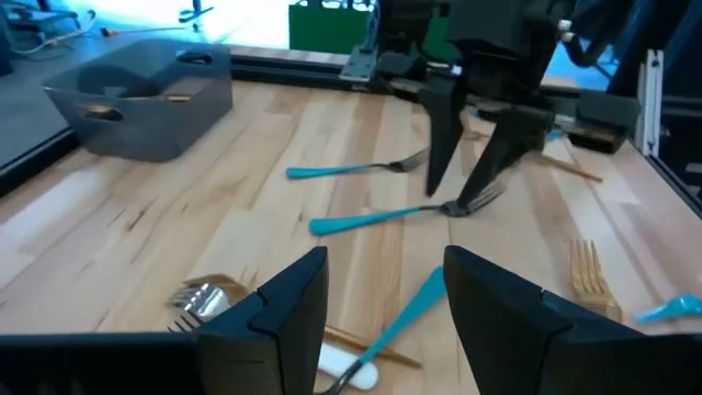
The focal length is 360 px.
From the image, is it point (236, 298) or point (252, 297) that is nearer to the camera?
point (252, 297)

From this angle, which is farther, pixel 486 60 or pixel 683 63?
pixel 683 63

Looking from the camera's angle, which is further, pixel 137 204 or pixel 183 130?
pixel 183 130

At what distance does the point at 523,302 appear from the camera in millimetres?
70

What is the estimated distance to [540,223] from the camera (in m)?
0.363

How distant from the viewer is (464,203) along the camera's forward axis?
25.4 centimetres

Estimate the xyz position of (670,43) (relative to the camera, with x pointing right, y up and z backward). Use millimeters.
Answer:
(443, 221, -494)

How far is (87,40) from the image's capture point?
3.120m

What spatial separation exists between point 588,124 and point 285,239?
9.79 inches

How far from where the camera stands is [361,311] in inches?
10.77

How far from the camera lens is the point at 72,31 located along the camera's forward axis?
3.174m

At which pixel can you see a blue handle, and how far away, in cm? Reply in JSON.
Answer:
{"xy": [408, 313], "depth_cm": 26.8}

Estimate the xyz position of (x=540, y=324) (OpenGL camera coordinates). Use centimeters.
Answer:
(3.2, -2.1, -6.1)

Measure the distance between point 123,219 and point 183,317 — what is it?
140mm

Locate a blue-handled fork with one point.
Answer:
(459, 206)

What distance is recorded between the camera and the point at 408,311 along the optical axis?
0.270 meters

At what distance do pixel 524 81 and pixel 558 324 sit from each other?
218 mm

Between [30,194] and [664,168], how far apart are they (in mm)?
740

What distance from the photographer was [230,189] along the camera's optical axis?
38.2 centimetres
